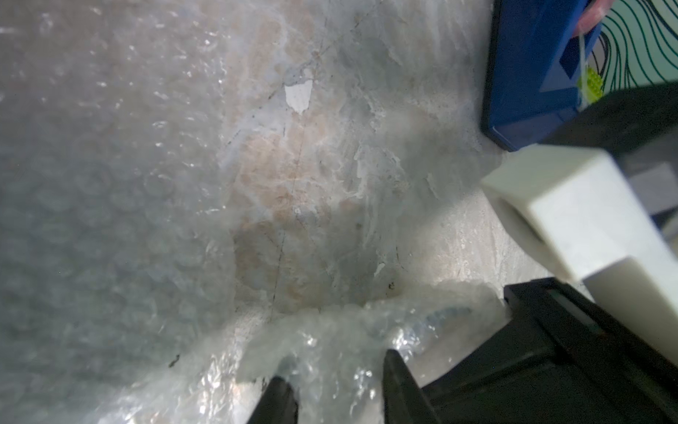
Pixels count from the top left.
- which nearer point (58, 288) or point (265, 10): point (58, 288)
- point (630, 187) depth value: 61 millimetres
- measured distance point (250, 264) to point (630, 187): 136 millimetres
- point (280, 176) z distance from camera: 132 millimetres
